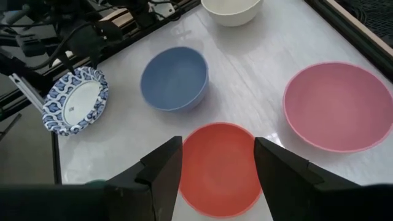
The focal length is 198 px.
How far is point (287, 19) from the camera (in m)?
0.479
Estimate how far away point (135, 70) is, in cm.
54.8
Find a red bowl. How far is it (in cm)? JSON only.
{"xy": [218, 166], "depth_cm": 37.4}
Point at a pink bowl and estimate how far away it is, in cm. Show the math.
Position in the image: (338, 104)
Edges: (338, 62), (338, 152)
Size in the image = 152 − 62 = 90 px
Real size ≈ 14.7 cm
Distance = focal length × real size ÷ size in the image = 198 × 14.7 ÷ 90 = 32.3 cm
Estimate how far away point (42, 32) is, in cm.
37.8
